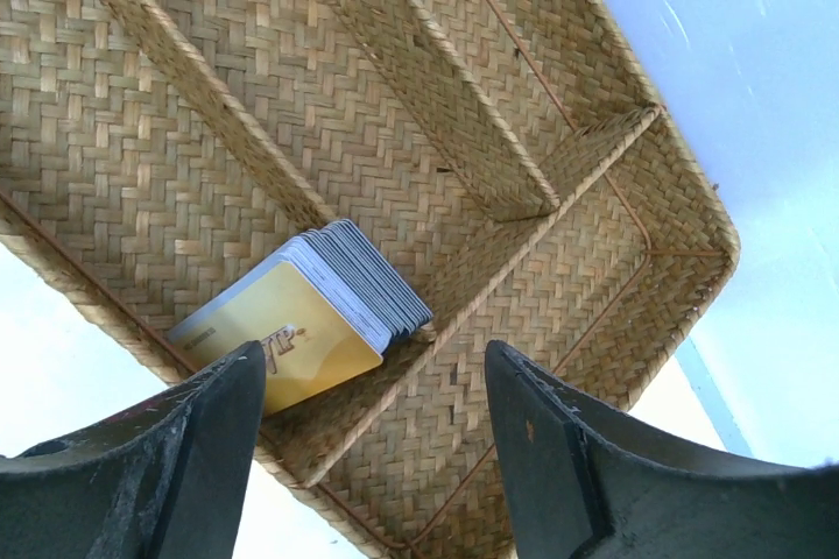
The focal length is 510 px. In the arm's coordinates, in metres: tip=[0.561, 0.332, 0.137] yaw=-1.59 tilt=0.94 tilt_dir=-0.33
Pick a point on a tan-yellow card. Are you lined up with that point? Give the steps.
Tan-yellow card: pixel (280, 313)
Going straight down, the gripper lands at: (329, 337)
Gap right in the picture: about -0.017 m
Gap up in the picture: about 0.009 m
Picture right, in the arm's axes = (cos(yaw), sin(yaw)) = (cos(-1.59), sin(-1.59)) = (-0.019, -1.000)
Picture up, in the arm's axes = (-sin(yaw), cos(yaw)) = (1.000, -0.019)
Move = gap right * picture right + gap up * picture up = -0.017 * (-0.019, -1.000) + 0.009 * (1.000, -0.019) = (0.009, 0.017) m
New position = tip + move = (0.561, 0.332) + (0.009, 0.017) = (0.570, 0.349) m
Length of the move = sqrt(0.009^2 + 0.017^2) = 0.019 m
Lined up (within 0.02 m)? 0.019 < 0.02, so yes
